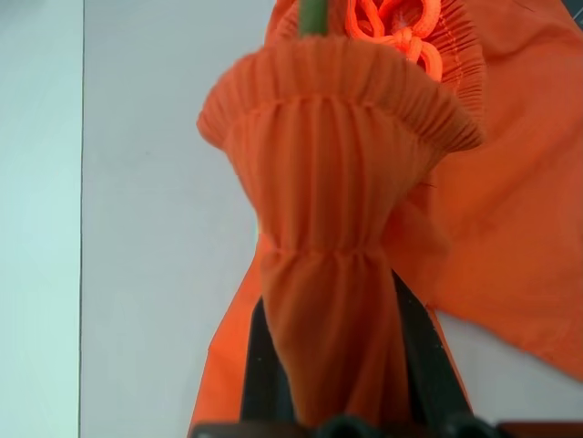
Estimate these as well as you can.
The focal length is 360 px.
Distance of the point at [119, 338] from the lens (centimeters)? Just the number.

26.3

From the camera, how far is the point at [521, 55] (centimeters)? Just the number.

19.2

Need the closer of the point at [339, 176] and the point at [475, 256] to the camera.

point at [339, 176]

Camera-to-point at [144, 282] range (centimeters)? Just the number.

27.4

